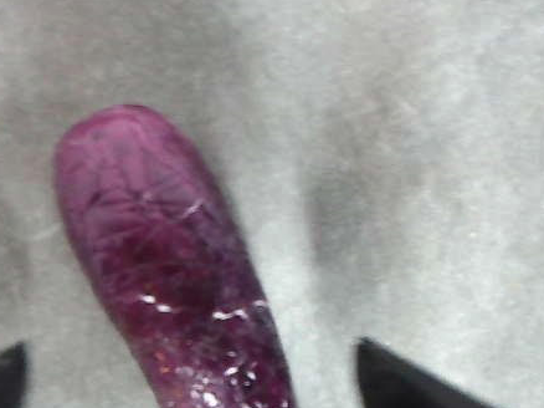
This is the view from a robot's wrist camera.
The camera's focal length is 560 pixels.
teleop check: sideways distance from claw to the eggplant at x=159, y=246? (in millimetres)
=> left 7 mm
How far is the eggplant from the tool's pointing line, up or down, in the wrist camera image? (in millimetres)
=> up 26 mm
